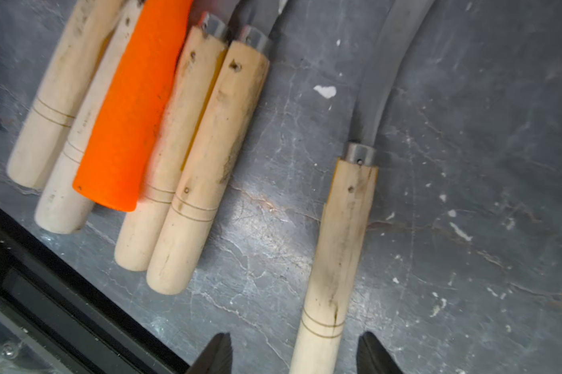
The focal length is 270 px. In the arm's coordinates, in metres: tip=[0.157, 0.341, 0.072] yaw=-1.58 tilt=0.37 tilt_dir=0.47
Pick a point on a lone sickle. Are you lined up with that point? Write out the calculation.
Lone sickle: at (337, 246)
Going straight down, the gripper lands at: (311, 289)
Offset right in the picture ~ 0.013 m
Offset up in the picture ~ 0.023 m
Picture right, in the arm's axes = (cos(yaw), sin(yaw)) = (cos(-1.58), sin(-1.58)) = (-0.009, -1.000)
Picture up, in the arm's axes = (-sin(yaw), cos(yaw)) = (1.000, -0.009)
Move = offset right * picture right + offset up * picture up = 0.013 * (-0.009, -1.000) + 0.023 * (1.000, -0.009) = (0.023, -0.013) m
Target = tip + move = (0.157, 0.341) + (0.023, -0.013) = (0.180, 0.328) m
Length of the move = sqrt(0.023**2 + (-0.013)**2) = 0.026 m
Lined up (within 0.02 m)? 0.026 >= 0.02, so no
